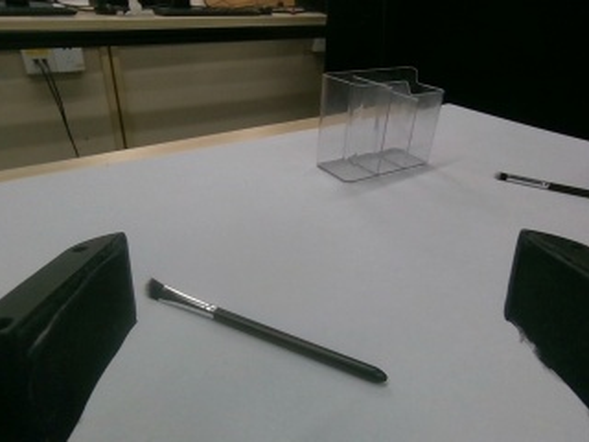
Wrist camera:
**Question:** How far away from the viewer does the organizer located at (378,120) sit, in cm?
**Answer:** It's about 40cm away.

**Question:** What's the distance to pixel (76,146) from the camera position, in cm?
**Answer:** Somewhere near 140cm.

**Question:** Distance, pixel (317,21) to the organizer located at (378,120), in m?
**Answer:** About 1.14m apart.

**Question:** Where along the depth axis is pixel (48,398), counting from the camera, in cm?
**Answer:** It's about 6cm away.

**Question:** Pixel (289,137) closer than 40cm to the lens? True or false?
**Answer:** False

